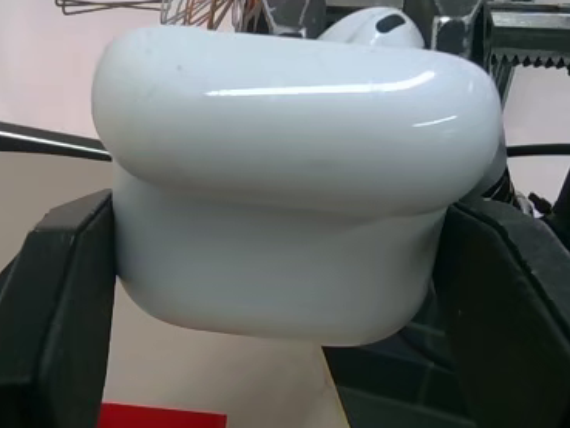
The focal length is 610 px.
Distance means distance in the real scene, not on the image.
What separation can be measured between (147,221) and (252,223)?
0.051ft

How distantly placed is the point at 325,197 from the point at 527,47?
85 mm

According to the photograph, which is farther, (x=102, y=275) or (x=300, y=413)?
(x=300, y=413)

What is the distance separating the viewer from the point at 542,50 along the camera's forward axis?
0.462 feet

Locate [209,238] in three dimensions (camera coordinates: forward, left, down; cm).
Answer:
(9.0, 1.1, 0.4)

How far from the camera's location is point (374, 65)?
3.08 inches

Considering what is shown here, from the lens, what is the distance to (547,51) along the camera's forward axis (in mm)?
141

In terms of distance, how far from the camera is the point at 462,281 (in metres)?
0.09

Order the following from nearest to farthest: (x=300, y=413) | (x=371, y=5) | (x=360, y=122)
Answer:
(x=360, y=122) < (x=371, y=5) < (x=300, y=413)

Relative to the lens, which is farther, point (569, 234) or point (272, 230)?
point (569, 234)

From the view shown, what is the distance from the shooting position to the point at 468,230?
90 millimetres

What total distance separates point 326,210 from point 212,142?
0.063 feet

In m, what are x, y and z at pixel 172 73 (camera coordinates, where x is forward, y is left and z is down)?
(0.075, 0.014, -0.018)

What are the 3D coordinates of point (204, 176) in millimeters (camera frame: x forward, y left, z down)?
(79, 11, -5)

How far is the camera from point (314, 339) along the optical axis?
0.10 meters

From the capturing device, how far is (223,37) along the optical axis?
8.1 cm

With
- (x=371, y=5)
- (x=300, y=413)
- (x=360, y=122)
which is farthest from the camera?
(x=300, y=413)

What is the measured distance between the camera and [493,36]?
5.52 inches

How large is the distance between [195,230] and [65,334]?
28 millimetres

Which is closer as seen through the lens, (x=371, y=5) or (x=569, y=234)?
(x=371, y=5)

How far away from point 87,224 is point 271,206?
0.087 feet

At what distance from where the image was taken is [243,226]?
0.292 ft

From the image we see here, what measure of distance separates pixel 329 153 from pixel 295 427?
296mm
